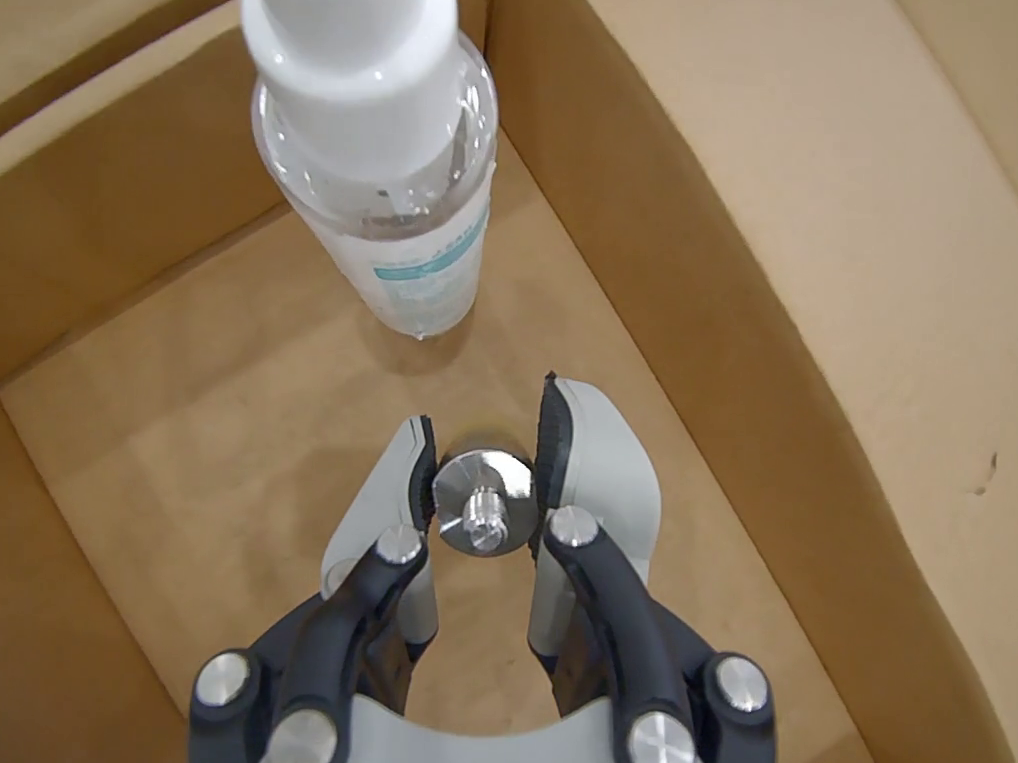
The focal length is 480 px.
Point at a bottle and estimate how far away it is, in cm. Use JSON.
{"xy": [375, 102], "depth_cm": 5.6}
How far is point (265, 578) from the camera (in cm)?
16.1
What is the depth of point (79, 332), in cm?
15.9
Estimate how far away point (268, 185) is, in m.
0.150
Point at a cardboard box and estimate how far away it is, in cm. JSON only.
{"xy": [766, 219], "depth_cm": 11.0}
